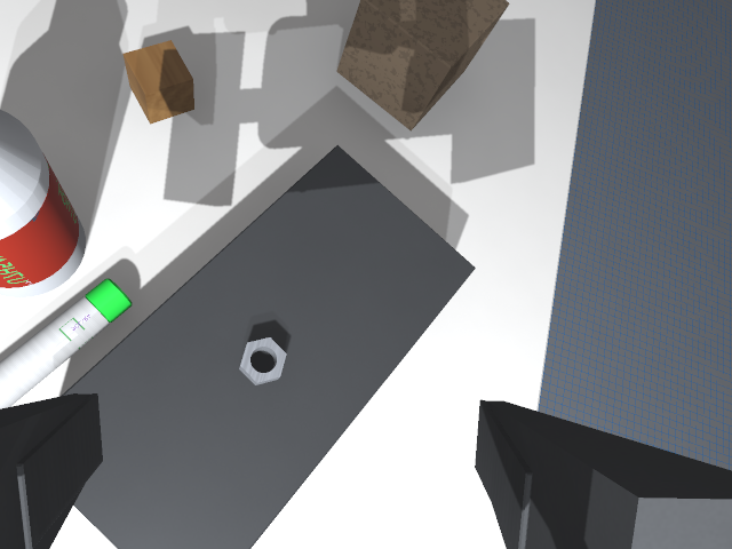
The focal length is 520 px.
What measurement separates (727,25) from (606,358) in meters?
1.209

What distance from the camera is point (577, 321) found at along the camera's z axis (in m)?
1.164

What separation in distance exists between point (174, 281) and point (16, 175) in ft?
0.308

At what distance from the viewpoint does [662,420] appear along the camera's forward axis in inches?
45.04

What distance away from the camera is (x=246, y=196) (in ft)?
0.909

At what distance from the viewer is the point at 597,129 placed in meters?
1.368

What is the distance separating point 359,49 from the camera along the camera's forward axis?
0.295 metres

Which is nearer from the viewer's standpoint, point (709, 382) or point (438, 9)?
point (438, 9)

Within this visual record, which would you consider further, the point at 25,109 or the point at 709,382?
the point at 709,382

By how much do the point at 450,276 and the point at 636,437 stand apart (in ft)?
3.485

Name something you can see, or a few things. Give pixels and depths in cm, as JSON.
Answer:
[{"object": "marker", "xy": [39, 355], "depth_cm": 21.0}, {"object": "nut", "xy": [269, 348], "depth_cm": 20.3}, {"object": "cube", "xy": [160, 81], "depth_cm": 25.6}, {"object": "box", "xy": [229, 430], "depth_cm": 19.7}]

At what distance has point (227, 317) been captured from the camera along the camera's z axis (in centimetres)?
21.0

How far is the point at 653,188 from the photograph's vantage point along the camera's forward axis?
1.355 metres

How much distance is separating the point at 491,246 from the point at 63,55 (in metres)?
0.260

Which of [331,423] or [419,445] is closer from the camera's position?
[331,423]

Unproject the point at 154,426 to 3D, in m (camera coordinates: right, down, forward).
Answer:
(-0.079, 0.056, 0.190)

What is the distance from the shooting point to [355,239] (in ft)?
0.781

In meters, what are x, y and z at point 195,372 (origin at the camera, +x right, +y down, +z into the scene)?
(-0.067, 0.038, 0.200)
